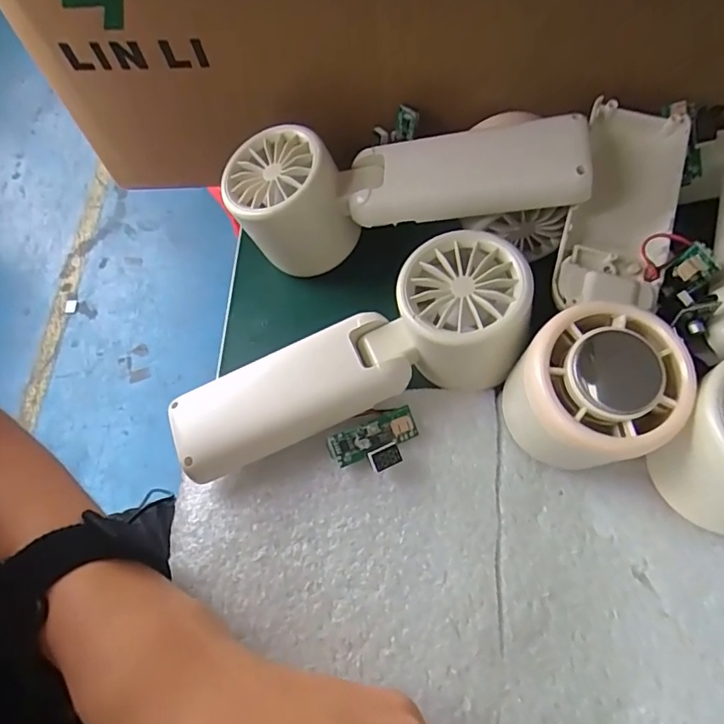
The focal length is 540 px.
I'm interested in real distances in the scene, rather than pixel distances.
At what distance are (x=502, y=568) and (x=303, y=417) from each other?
0.100m

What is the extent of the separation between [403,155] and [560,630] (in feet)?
0.691

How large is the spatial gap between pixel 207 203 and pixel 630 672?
3.986 ft

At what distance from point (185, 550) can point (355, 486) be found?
7.8 centimetres

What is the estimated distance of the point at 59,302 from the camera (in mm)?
1195

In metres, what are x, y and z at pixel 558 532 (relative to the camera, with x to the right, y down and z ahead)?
(0.079, 0.069, 0.218)

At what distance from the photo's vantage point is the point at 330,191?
0.828ft

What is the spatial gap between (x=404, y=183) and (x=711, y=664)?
225 millimetres

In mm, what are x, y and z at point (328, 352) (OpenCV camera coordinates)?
(-15, -4, 238)

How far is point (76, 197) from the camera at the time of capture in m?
1.326

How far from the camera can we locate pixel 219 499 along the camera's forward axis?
0.237m

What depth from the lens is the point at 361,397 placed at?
0.753 feet

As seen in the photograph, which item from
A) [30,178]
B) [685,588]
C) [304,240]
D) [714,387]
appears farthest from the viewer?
[30,178]

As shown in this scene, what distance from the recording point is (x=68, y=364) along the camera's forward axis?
45.05 inches

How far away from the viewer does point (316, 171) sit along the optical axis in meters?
0.244

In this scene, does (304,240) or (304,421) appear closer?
(304,421)

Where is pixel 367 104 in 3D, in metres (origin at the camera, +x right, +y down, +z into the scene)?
(0.003, -0.134, 0.282)

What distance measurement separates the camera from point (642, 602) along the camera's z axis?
20.5 cm

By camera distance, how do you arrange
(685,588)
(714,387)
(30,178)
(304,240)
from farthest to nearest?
(30,178) > (304,240) > (685,588) > (714,387)

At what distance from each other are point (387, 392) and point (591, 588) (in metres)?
0.110

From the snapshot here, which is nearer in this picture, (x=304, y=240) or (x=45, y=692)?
(x=45, y=692)

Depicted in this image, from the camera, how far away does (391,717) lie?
16.2 cm

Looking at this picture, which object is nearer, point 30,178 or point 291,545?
point 291,545
